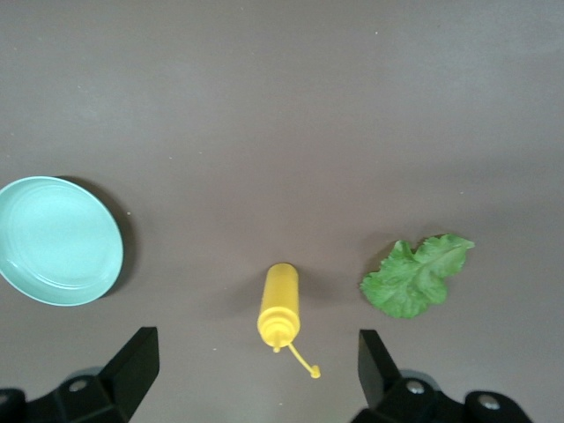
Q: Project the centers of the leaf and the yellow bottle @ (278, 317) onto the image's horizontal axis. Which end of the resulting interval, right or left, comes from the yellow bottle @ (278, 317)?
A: Left.
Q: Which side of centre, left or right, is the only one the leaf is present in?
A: Right.
